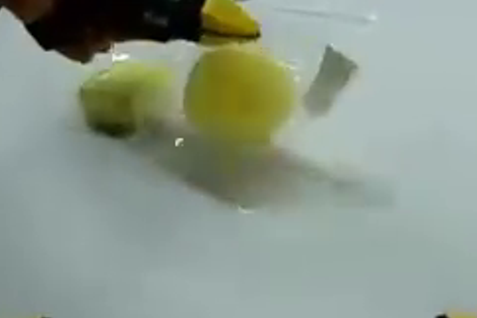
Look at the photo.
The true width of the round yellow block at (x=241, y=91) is 8.8 cm.
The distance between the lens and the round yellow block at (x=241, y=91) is 31.5 cm.
